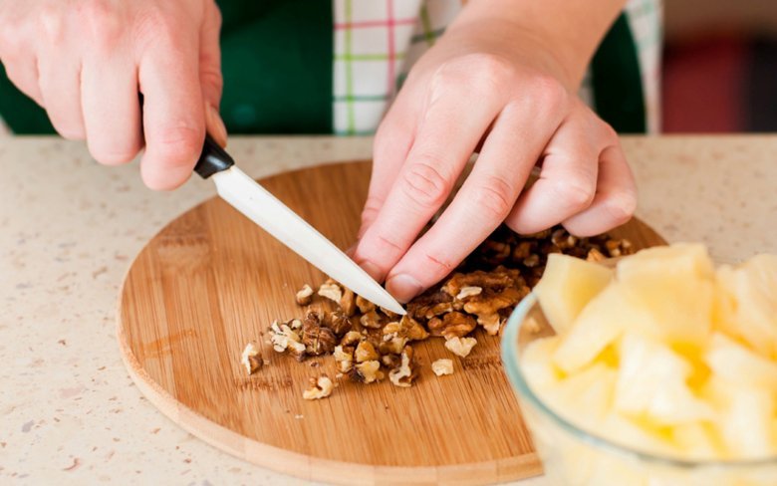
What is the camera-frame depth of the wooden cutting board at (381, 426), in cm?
50.1
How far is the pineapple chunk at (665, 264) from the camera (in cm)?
42.3
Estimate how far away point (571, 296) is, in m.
0.440
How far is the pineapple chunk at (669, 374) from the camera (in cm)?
39.6
